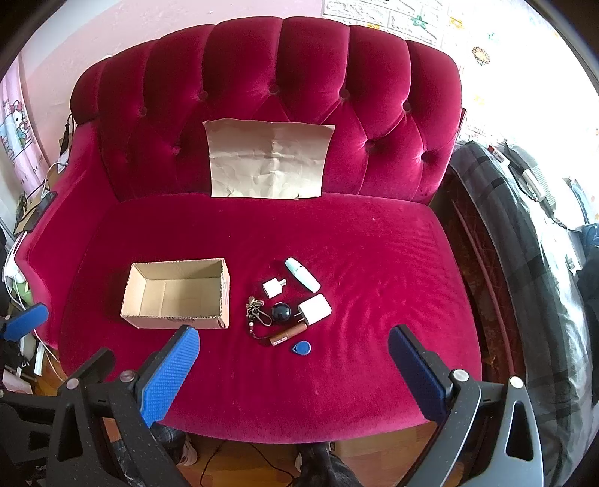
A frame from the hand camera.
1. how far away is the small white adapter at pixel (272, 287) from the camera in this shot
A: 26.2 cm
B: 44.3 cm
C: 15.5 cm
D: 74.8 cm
B: 44.3 cm
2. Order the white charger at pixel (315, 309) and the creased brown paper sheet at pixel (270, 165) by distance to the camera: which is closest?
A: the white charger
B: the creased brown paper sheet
A: the white charger
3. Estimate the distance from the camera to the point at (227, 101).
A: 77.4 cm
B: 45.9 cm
B: 45.9 cm
